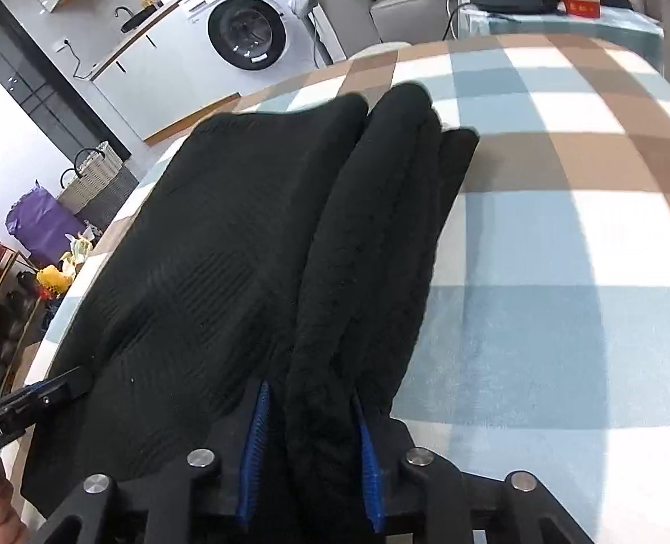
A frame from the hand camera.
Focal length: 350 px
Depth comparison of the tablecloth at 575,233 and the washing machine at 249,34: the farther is the washing machine.
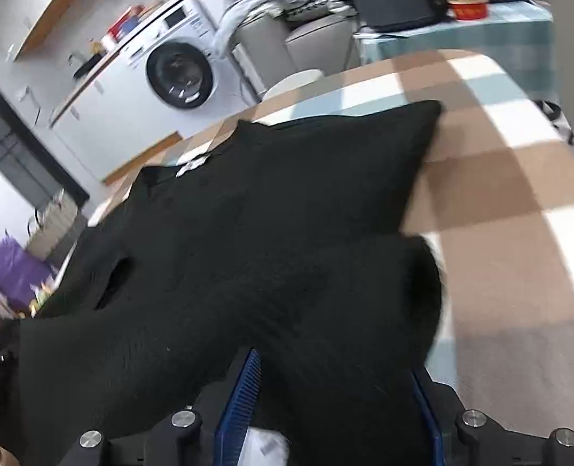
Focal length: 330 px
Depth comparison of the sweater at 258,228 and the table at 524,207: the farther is the sweater.
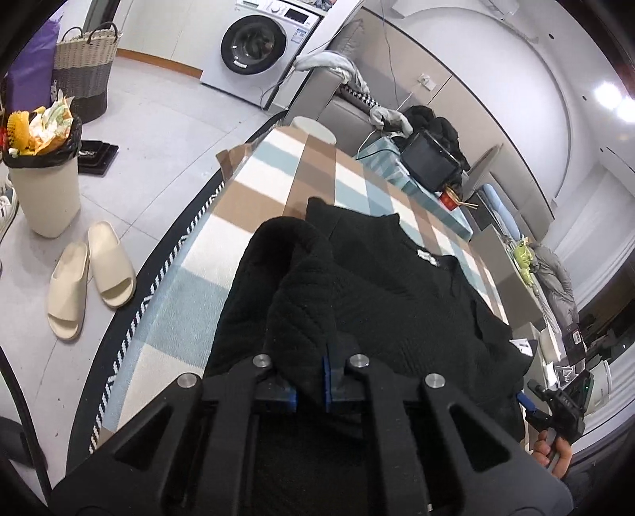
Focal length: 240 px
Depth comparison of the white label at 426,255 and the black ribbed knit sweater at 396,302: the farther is the white label.
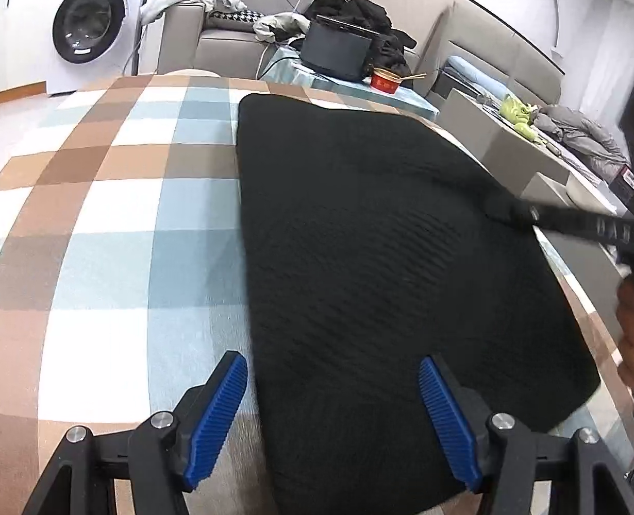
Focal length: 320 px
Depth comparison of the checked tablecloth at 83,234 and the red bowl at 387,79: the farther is the red bowl.
